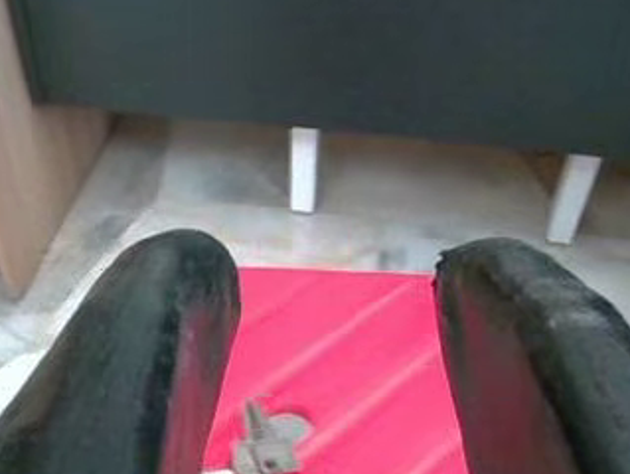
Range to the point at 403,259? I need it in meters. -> 1.197 m
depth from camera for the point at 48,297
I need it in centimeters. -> 110.8 cm
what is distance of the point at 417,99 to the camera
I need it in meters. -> 1.016 m
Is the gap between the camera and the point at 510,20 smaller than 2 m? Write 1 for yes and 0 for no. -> 1
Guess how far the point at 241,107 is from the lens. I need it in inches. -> 41.4 in
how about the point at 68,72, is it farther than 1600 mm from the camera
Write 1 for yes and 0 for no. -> 0
